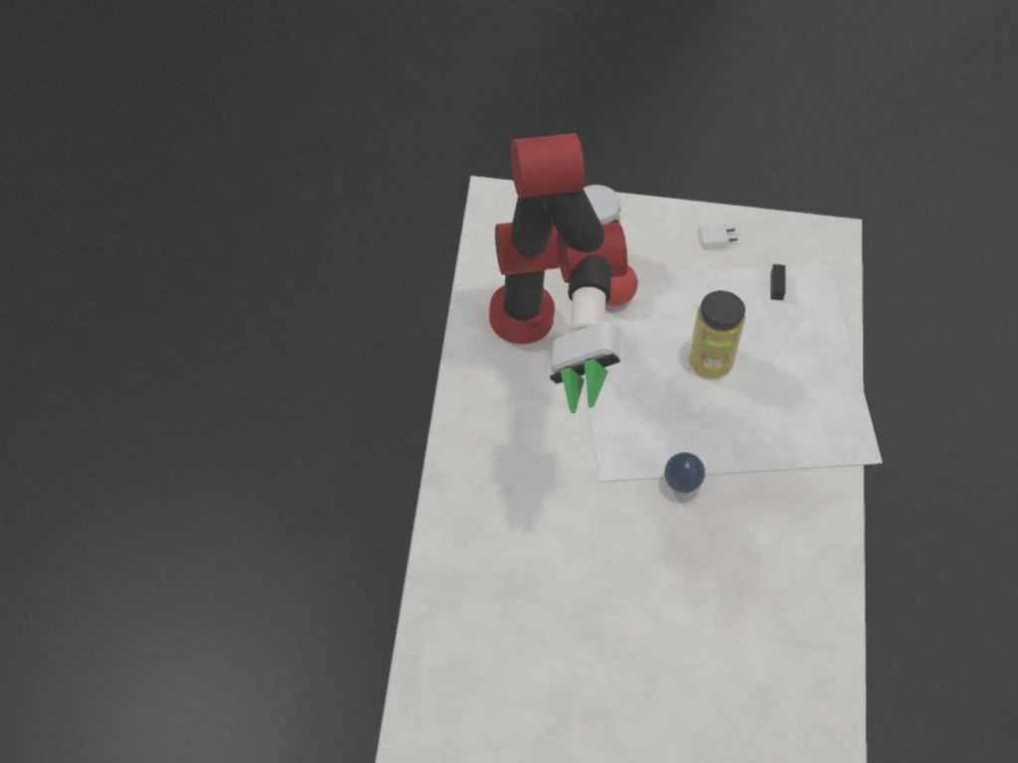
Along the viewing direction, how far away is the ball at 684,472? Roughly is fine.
Approximately 235 cm.
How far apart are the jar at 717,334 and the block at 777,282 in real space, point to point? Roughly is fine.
Approximately 22 cm.
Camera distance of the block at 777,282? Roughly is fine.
Approximately 259 cm.
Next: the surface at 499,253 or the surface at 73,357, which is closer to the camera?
The surface at 499,253.
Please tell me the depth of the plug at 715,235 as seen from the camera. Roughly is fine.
Approximately 264 cm.
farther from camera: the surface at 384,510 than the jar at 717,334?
Yes.
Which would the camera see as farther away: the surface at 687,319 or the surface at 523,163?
The surface at 687,319.
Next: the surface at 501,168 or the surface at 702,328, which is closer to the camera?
The surface at 702,328.
